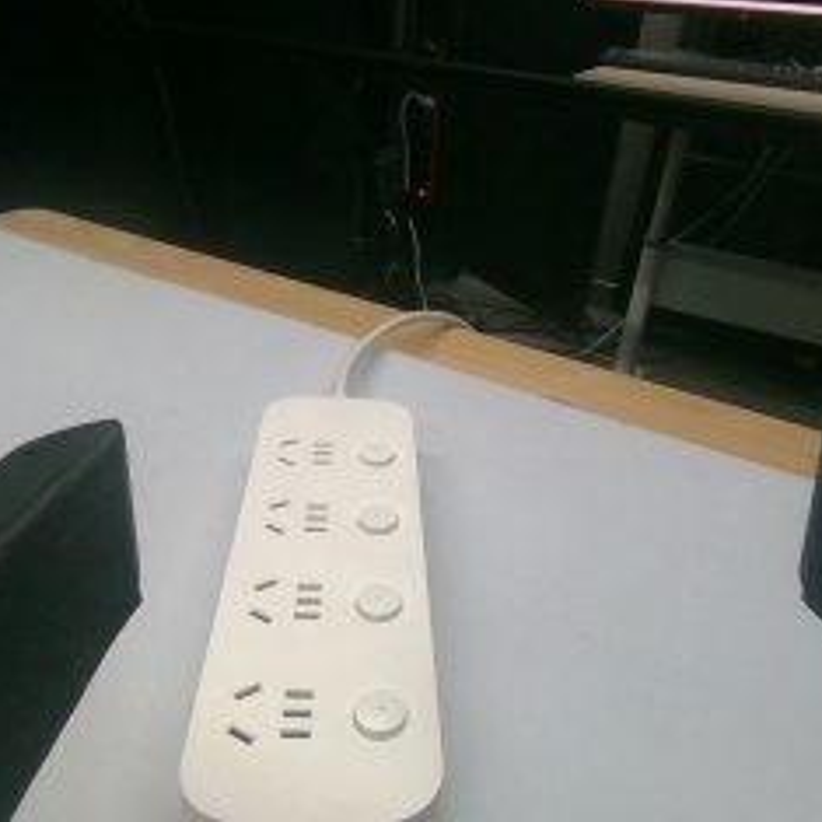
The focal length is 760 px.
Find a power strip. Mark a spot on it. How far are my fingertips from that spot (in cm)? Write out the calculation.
Where the fingertips would meet: at (447, 446), depth ≈ 11.2 cm
Power strip: at (313, 729), depth ≈ 20.3 cm
Forward = object depth − fingertip depth = 20.3 − 11.2 = 9.1 cm
Right of the fingertips ≈ -2.9 cm
Down from the fingertips ≈ 8.1 cm
Straight-line distance = √(forward² + right² + down²) = √(9.1² + (-2.9)² + 8.1²) = 12.5 cm
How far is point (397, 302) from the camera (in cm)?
223.1
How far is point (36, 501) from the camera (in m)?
0.07
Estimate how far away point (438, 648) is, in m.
0.27
